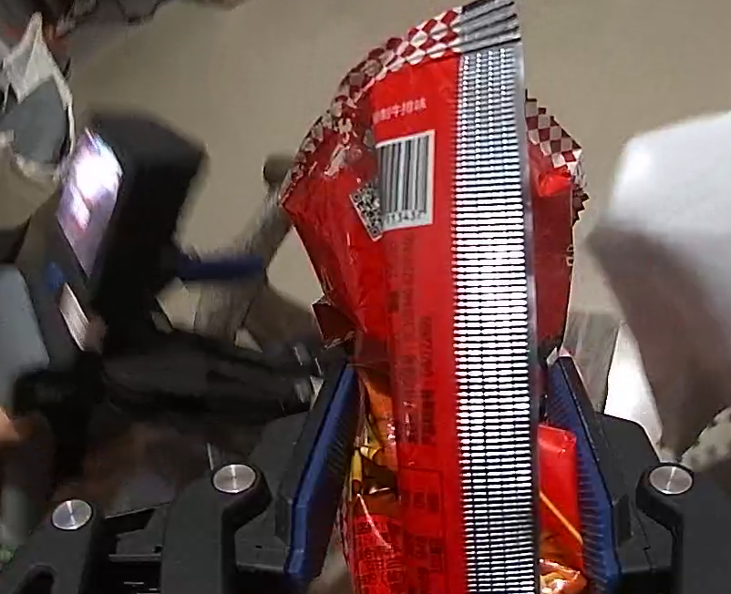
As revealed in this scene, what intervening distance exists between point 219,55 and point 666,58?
1.289 meters

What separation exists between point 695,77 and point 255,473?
1217 millimetres

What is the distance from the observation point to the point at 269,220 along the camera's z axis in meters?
0.454

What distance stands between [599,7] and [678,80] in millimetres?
321

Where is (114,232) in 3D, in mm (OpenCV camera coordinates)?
(-87, -20, 179)

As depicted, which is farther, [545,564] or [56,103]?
[56,103]

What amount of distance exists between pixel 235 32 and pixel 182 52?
21.7 centimetres

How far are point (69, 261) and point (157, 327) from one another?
0.045m

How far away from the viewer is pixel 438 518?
0.083 meters

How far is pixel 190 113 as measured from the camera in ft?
4.906

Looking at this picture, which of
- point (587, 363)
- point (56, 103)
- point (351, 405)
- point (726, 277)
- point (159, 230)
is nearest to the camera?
point (351, 405)

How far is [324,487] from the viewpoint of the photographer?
0.085m

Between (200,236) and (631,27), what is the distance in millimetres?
1102

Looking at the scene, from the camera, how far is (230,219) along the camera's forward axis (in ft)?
4.021

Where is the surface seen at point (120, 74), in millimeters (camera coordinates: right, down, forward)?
(-935, -780, 1825)

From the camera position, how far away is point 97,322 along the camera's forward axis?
0.185 meters

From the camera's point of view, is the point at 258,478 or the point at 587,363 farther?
the point at 587,363

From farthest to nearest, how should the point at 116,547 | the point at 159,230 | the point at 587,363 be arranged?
the point at 587,363 > the point at 159,230 > the point at 116,547

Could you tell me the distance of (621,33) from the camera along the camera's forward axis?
108.2 centimetres

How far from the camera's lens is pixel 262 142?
1.310 m

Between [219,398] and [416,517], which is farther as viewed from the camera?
[219,398]

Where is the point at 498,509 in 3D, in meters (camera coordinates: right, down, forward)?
(0.019, 0.033, 0.079)

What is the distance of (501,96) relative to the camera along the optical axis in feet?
0.278
